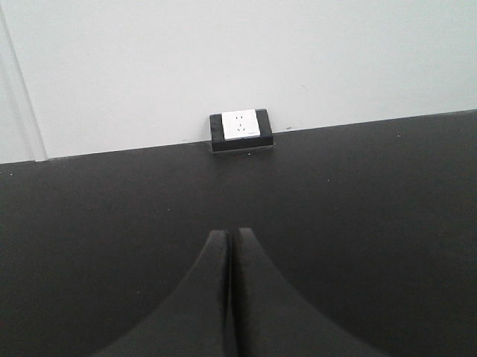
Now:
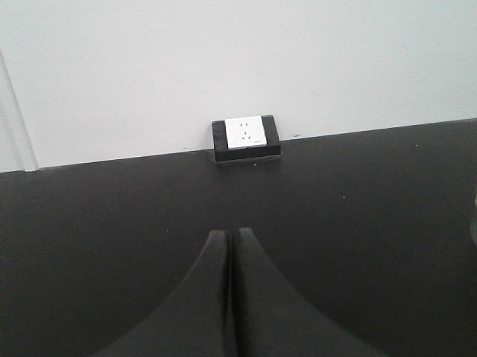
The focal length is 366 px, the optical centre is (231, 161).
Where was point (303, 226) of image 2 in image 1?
[290, 206]
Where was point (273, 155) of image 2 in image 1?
[266, 146]
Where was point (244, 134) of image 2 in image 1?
[239, 127]
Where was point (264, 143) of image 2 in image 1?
[257, 134]
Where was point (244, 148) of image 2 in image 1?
[239, 139]
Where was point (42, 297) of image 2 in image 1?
[58, 266]
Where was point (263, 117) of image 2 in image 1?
[257, 110]
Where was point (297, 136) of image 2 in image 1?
[288, 128]
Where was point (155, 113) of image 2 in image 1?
[156, 107]
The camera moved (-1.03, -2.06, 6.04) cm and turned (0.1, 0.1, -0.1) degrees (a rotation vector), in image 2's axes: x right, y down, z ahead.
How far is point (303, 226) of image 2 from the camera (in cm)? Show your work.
Same point in image 1: (290, 206)
Lens distortion: small
Without the rotation = (290, 206) rotated by (-0.1, -0.1, 0.1) degrees = (289, 207)
Disparity in y = 207 − 226 = -19 px
Pixels from centre = 207 − 161 = 46 px
Depth = (focal length × move down − pixels from centre × move ahead) / disparity = (366 × (-2.06) − 46 × 6.04) / (-19) = (-753.96 − 277.84) / (-19) = -1031.8 / (-19) = 54.3 cm
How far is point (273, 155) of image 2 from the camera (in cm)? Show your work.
Same point in image 1: (266, 146)
Lens distortion: small
Without the rotation = (266, 146) rotated by (-0.1, -0.1, 0.1) degrees = (265, 147)
Disparity in x = 265 − 273 = -8 px, too small to triangulate
Depth by eye ≈ 80.0 cm
